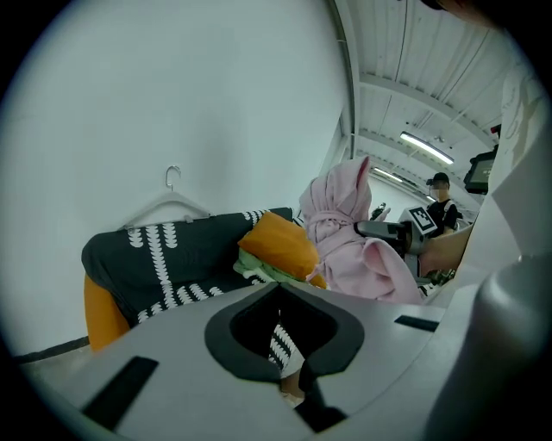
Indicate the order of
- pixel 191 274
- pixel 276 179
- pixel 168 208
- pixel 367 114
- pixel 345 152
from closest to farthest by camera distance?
pixel 168 208 < pixel 191 274 < pixel 276 179 < pixel 367 114 < pixel 345 152

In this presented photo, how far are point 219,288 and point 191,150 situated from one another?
2.085ft

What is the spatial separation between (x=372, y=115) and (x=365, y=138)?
31.28 inches

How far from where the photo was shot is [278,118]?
694 millimetres

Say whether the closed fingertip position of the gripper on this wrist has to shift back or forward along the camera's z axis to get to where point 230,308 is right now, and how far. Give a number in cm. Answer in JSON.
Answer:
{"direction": "back", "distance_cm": 4.6}

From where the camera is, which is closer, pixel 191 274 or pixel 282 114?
pixel 191 274

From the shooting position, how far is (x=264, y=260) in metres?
0.705

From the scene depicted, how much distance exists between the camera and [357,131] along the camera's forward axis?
8.072 feet

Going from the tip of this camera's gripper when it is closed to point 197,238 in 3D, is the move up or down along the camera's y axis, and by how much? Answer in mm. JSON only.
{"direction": "down", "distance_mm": 35}

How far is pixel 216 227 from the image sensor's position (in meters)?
0.628

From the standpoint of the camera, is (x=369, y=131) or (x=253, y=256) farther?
(x=369, y=131)

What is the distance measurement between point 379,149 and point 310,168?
3.276 meters

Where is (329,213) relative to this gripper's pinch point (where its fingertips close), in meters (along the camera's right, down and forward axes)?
(0.091, -0.064, 0.120)

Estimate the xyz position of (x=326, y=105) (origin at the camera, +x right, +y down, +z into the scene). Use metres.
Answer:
(0.541, -1.222, 1.085)

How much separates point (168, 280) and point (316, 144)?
5.468 feet

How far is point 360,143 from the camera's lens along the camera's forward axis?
10.364 feet

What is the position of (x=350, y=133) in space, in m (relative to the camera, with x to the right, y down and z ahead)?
(1.847, -2.133, 2.629)

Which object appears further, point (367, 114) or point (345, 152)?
point (345, 152)

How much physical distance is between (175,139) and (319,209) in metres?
0.524

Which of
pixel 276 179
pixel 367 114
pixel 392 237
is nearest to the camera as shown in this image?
pixel 392 237

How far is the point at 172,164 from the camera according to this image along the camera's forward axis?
0.386m

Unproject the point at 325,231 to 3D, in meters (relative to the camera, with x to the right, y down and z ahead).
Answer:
(0.092, 0.023, 0.232)

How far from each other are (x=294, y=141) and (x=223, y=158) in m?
0.658

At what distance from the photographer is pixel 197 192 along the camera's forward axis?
1.709 ft

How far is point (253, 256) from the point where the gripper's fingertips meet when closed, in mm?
640

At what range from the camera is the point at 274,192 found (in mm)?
1064

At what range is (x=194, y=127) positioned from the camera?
38.1 centimetres
